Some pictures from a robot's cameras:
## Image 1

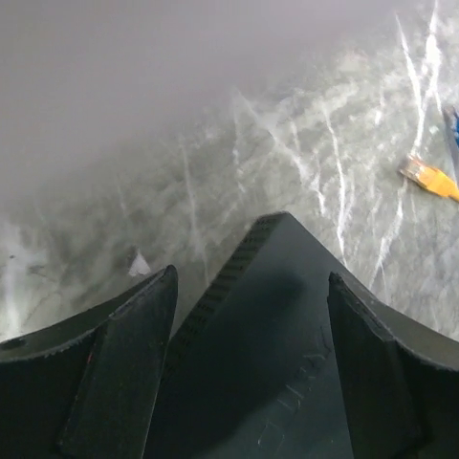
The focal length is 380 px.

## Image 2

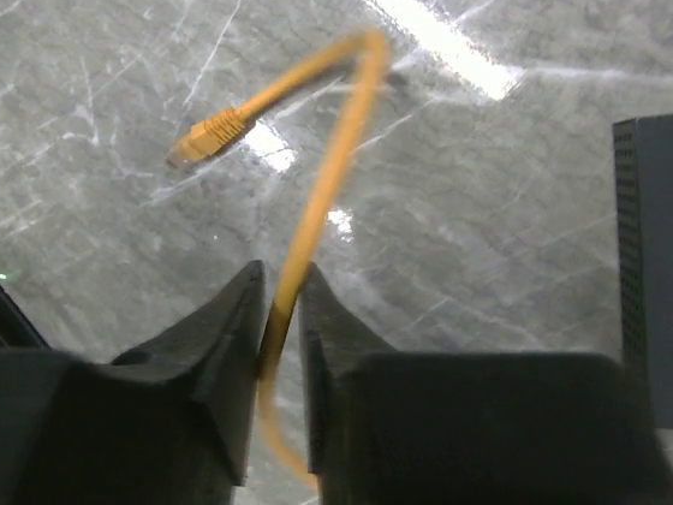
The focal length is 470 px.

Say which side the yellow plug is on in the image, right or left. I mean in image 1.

Right

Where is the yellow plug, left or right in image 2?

Left

